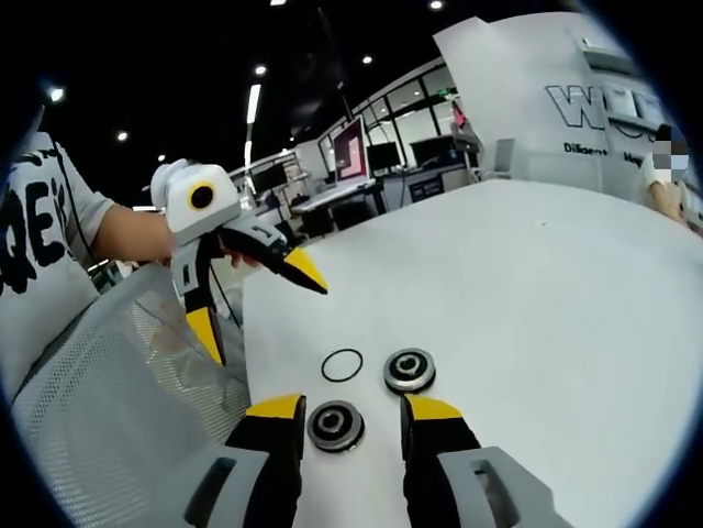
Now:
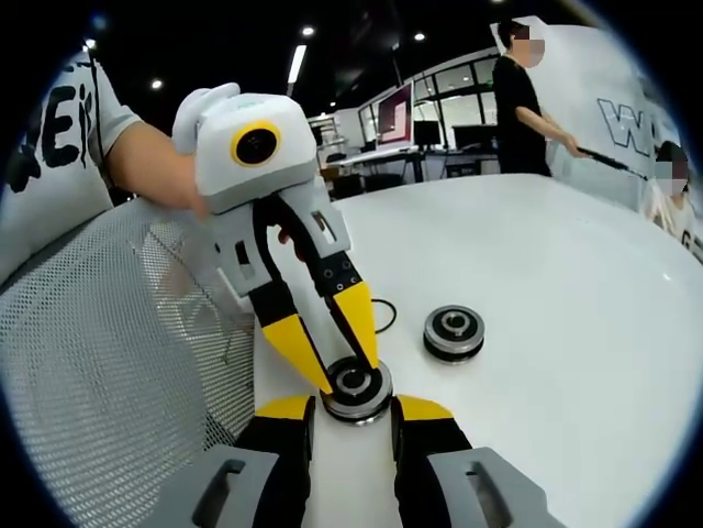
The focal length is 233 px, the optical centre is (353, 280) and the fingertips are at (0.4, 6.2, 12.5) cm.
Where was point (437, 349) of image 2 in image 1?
[395, 388]
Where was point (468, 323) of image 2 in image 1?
[418, 364]
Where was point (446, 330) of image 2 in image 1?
[401, 373]
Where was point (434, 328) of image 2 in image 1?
[391, 372]
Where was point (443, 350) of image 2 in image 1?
[400, 389]
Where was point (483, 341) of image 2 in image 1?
[435, 373]
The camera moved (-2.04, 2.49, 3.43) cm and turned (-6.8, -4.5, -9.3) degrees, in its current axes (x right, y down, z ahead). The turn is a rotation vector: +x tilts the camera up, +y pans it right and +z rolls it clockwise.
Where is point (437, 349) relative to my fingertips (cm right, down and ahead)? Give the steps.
Same point in image 1: (395, 388)
Lens distortion: too large to triangulate
Depth: about 13.6 cm
Right of the camera: about 5.3 cm
Down from the camera: about 4.4 cm
Offset = (right, down, depth) - fingertips = (5.3, 4.4, 13.6) - (0.4, 6.2, 12.5) = (4.9, -1.8, 1.1) cm
Between the fingers? no
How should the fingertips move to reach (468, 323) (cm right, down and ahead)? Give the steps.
Same point in image 1: (418, 364)
Lens distortion: too large to triangulate
Depth: about 13.5 cm
Right of the camera: about 7.4 cm
Down from the camera: about 2.8 cm
Offset = (right, down, depth) - fingertips = (7.4, 2.8, 13.5) - (0.4, 6.2, 12.5) = (7.0, -3.4, 1.0) cm
Between the fingers? no
